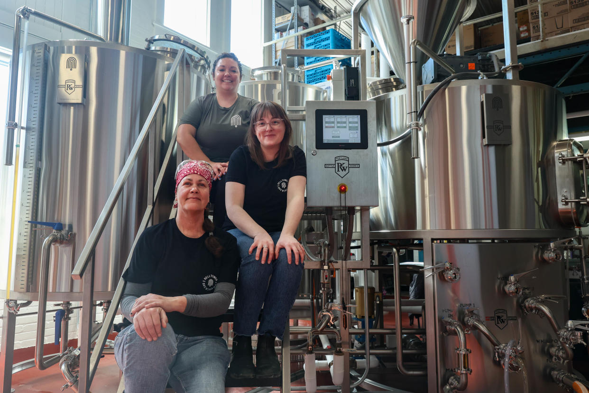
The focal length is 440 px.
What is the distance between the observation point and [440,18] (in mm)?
3436

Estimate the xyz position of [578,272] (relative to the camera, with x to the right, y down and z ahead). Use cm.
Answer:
(220, 59, 340)

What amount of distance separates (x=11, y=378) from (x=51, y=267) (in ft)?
2.85

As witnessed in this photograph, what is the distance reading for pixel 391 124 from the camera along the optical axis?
2.91 metres

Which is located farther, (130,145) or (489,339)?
(130,145)

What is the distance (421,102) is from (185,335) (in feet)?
6.45

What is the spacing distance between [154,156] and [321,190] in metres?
1.26

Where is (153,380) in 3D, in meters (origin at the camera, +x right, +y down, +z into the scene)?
(-0.47, 0.61, 1.46)

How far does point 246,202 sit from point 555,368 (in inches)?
79.0

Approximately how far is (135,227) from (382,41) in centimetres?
247

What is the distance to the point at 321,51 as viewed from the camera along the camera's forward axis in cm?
261

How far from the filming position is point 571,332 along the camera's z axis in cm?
238

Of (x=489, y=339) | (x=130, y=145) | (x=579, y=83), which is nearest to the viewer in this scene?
(x=489, y=339)

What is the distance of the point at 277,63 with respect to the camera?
7.20 metres

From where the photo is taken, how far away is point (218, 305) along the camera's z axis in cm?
165

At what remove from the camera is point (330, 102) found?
2.35 meters

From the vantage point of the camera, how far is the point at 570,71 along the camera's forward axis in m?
4.68

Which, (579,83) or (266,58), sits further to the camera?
(266,58)

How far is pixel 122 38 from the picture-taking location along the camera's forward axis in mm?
3248

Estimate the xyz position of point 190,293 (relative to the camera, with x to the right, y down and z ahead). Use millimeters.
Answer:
(-405, 376, 1711)

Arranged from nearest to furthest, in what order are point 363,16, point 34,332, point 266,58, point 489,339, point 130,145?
point 489,339 → point 130,145 → point 363,16 → point 34,332 → point 266,58

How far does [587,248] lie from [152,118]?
14.9ft
